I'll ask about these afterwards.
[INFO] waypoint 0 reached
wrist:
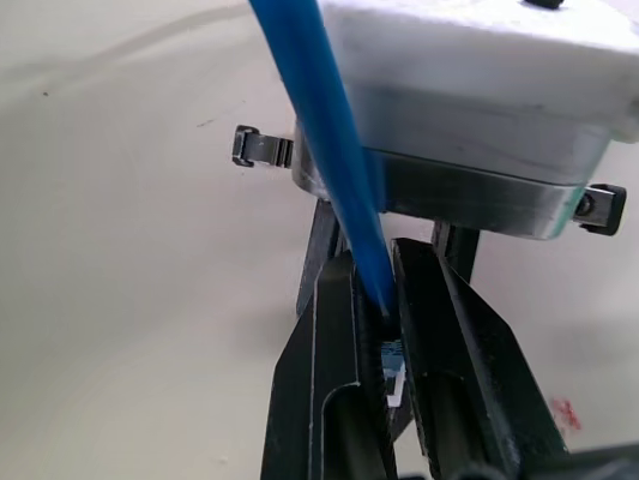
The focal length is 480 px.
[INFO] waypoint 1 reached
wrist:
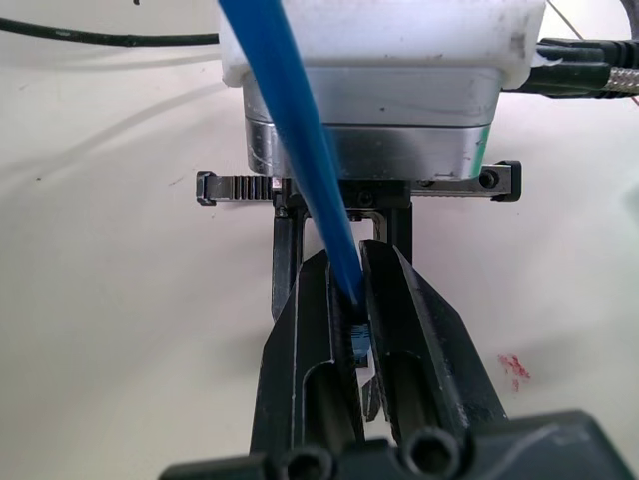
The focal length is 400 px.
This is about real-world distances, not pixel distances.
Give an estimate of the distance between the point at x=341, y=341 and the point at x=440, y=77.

About 4.9 centimetres

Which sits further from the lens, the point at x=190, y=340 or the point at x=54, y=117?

The point at x=54, y=117

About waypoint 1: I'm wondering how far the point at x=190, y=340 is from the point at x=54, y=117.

About 14.1 centimetres

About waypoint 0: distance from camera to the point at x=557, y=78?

About 6.7 centimetres

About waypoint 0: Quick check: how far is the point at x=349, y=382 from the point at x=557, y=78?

About 5.3 centimetres

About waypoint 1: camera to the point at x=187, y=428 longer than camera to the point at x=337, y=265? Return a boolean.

True

